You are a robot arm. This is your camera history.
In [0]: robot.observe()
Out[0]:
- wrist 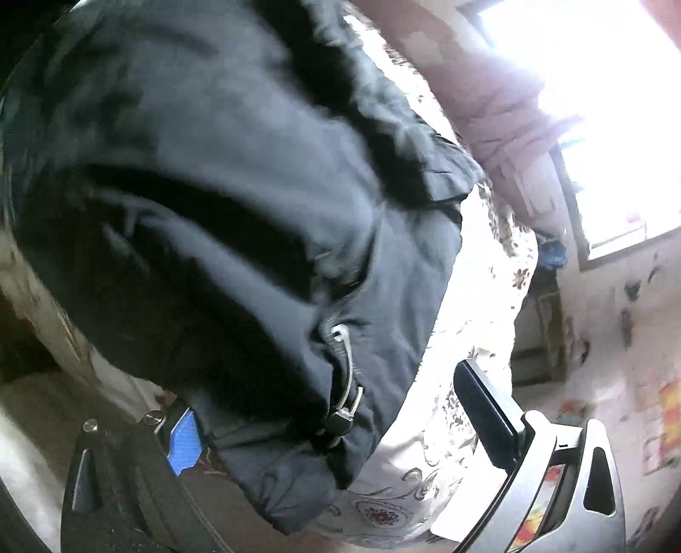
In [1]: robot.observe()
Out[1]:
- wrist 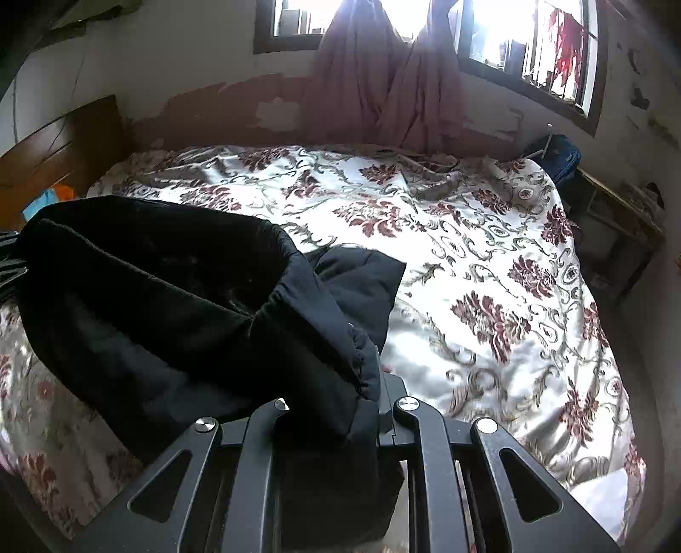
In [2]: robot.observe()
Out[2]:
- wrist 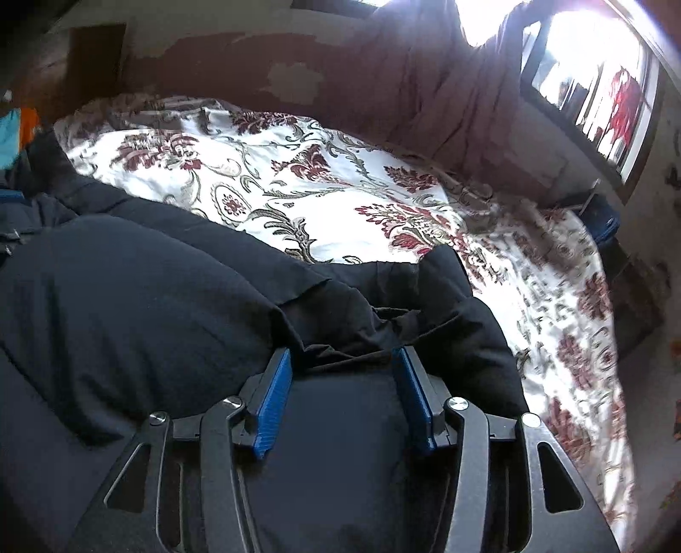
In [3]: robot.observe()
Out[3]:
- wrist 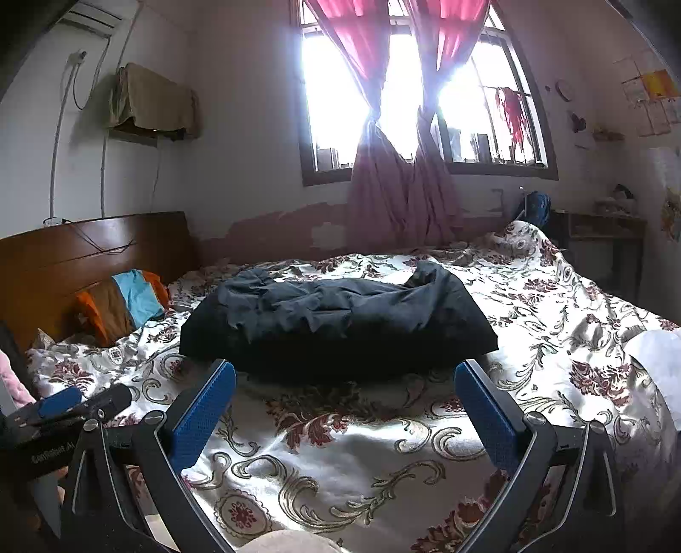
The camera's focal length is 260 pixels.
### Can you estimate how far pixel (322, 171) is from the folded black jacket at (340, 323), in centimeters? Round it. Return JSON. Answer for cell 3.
{"value_cm": 138}

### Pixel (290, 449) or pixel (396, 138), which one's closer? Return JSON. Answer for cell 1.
{"value": "pixel (290, 449)"}

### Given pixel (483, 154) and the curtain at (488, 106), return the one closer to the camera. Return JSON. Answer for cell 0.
{"value": "curtain at (488, 106)"}

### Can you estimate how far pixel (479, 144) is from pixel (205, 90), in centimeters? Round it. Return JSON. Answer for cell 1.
{"value_cm": 134}

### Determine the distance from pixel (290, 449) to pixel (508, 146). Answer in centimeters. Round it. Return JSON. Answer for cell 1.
{"value_cm": 146}

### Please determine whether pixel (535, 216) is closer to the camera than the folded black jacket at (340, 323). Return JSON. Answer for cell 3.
{"value": false}

